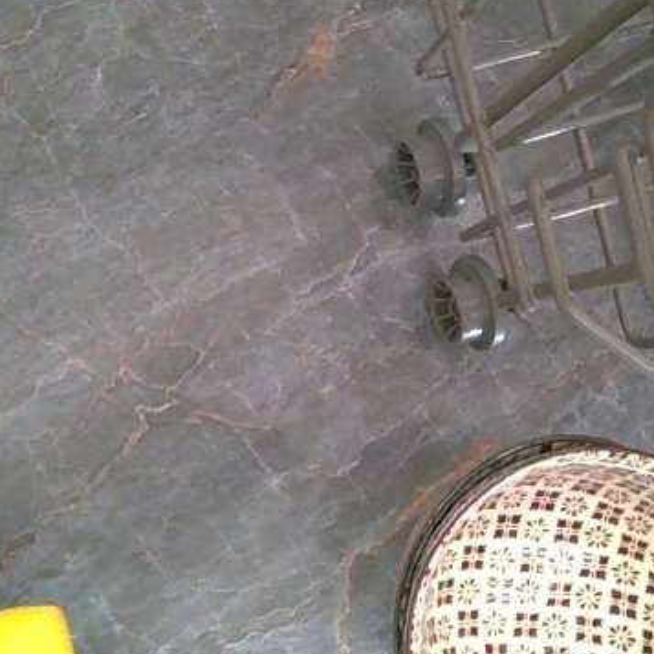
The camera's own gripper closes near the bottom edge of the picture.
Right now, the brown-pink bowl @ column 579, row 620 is 8 inches from the gripper tips.
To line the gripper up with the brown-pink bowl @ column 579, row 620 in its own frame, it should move 3 inches right and 5 inches down.
